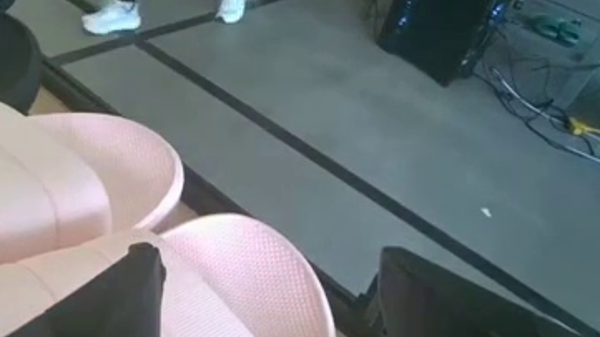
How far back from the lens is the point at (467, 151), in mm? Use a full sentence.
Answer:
From the lens, the point at (467, 151) is about 2388 mm away.
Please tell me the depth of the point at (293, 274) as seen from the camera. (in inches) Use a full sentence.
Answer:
Looking through the camera, the point at (293, 274) is about 7.9 in away.
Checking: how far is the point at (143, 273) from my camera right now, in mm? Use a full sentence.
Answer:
The depth of the point at (143, 273) is 85 mm.
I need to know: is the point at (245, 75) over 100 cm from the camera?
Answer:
yes
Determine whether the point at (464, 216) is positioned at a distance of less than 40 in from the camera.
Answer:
no
